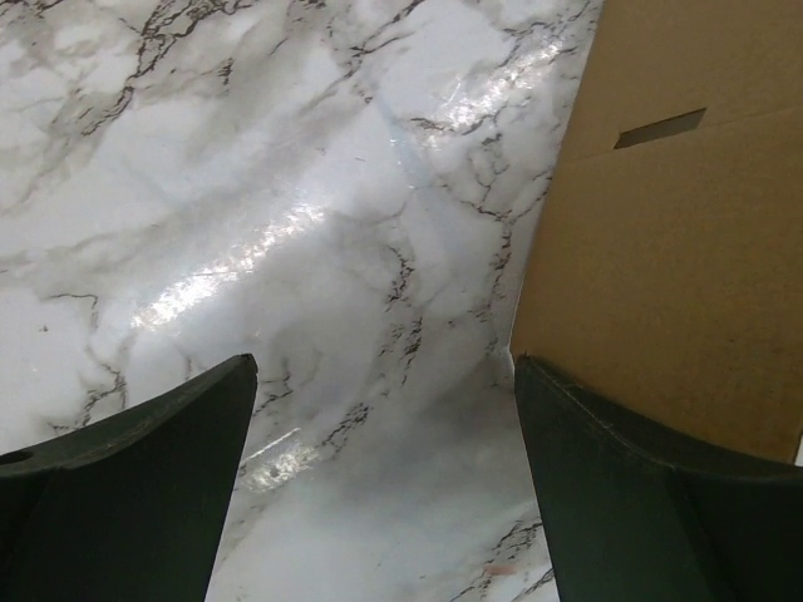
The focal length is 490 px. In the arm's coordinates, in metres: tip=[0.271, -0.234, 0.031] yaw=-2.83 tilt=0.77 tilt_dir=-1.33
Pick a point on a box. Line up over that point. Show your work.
Box: at (661, 294)
Going straight down, the gripper lands at: (382, 356)
Offset right in the image ~ 0.059 m
Offset up in the image ~ 0.026 m
Image right, in the arm's axes = (cos(yaw), sin(yaw)) = (cos(-2.83), sin(-2.83)) = (-0.952, -0.307)
Image up, in the arm's axes = (-sin(yaw), cos(yaw)) = (0.307, -0.952)
Move = offset right * image right + offset up * image up = 0.059 * (-0.952, -0.307) + 0.026 * (0.307, -0.952) = (-0.048, -0.043) m
Goal = tip + move = (0.271, -0.234) + (-0.048, -0.043) = (0.223, -0.277) m
Distance to move = sqrt((-0.048)**2 + (-0.043)**2) = 0.064 m
Lined up to begin with (within 0.02 m)? 0.064 >= 0.02, so no
